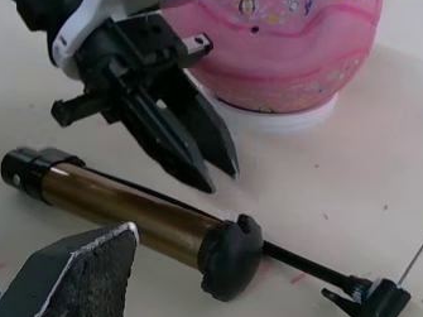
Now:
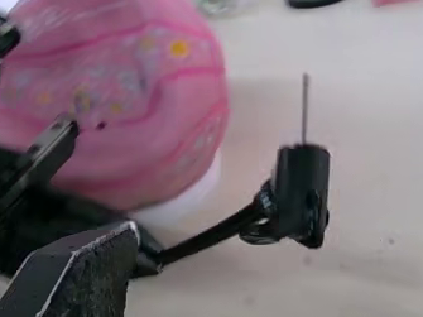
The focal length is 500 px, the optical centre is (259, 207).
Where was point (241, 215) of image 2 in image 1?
moved
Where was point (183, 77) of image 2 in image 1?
[345, 13]
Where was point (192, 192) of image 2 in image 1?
[303, 118]
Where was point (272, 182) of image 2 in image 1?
moved
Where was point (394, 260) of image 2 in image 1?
out of view
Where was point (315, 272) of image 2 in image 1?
[389, 217]
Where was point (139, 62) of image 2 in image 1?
out of view
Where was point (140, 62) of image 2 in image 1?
out of view
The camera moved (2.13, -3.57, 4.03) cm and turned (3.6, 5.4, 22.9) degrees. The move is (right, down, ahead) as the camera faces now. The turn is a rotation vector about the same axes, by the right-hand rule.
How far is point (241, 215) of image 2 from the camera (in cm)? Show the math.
In image 1: it moved, so can't triangulate
Depth ≈ 19.7 cm
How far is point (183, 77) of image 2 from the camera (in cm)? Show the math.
In image 1: (345, 13)
Lens distortion: small
With the camera's turn undone = (345, 13) rotated by (-3.6, -5.4, -22.9) degrees = (223, 40)
Disparity in x = 223 − 183 = 40 px
Pixels from centre = 223 − 259 = -36 px
Depth = (focal length × move right − pixels from centre × move ahead) / disparity = (500 × 2.13 − (-36) × 4.03) / 40 = (1065 − (-145.08)) / 40 = 1210.08 / 40 = 30.3 cm
